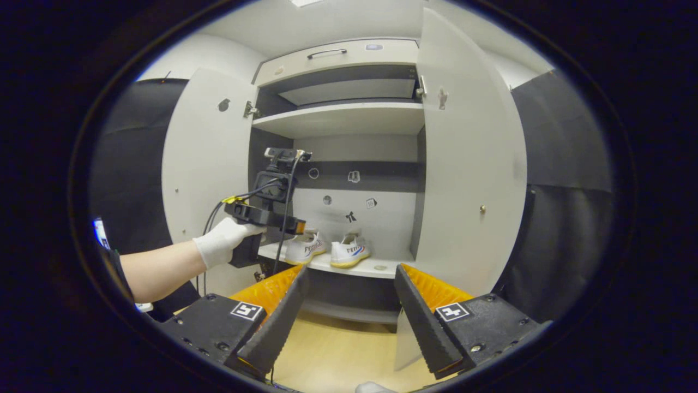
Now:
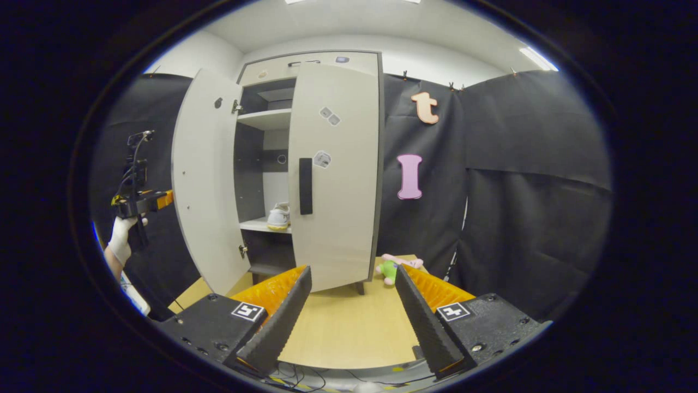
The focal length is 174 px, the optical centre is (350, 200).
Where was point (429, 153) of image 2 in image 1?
hidden
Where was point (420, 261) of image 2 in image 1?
hidden
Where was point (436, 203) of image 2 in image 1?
hidden
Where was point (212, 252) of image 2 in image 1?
[217, 281]
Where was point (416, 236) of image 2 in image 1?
hidden
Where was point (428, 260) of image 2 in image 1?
hidden
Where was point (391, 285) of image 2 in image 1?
hidden
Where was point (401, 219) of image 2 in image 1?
hidden
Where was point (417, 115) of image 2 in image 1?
hidden
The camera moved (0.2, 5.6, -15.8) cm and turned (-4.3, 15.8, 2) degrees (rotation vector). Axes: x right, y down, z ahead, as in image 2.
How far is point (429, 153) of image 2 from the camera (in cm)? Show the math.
In image 1: hidden, so can't triangulate
Depth ≈ 100.6 cm
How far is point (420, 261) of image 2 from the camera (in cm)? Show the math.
In image 1: hidden, so can't triangulate
Depth ≈ 86.0 cm
